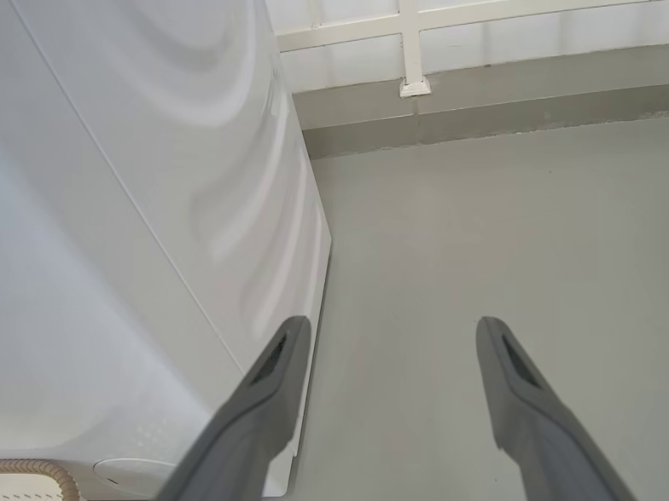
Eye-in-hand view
The range from the camera to point (166, 48) is 29.9 cm.
Along the camera's viewing axis, point (514, 139) is 87.6 cm out.
The distance between the camera and point (503, 8) comes out to 86.3 cm.
The depth of point (126, 41) is 25.9 cm.
A string stretched from point (126, 41) to point (573, 17) would measure 108.7 cm.
Point (8, 257) lies at roughly 21.3 cm from the camera.
Looking at point (573, 17) and point (410, 459), the camera sits closer to point (410, 459).
Point (514, 139) and point (166, 48) sit about 77.5 cm from each other.
